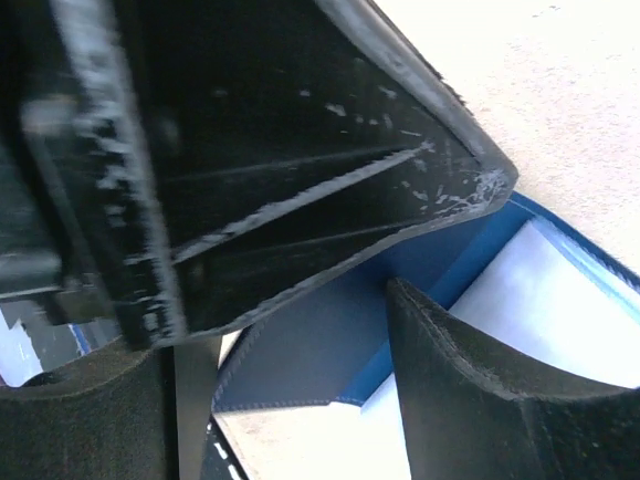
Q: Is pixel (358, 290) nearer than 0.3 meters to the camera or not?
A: yes
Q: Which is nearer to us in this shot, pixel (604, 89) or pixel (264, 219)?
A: pixel (264, 219)
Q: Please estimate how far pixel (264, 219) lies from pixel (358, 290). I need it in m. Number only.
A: 0.070
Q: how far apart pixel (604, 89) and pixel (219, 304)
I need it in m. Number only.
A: 0.134
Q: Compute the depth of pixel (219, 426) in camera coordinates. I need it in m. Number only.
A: 0.244
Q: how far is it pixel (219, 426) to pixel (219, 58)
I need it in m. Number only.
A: 0.221
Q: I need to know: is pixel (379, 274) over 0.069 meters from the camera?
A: yes
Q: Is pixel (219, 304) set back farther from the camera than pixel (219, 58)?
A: yes
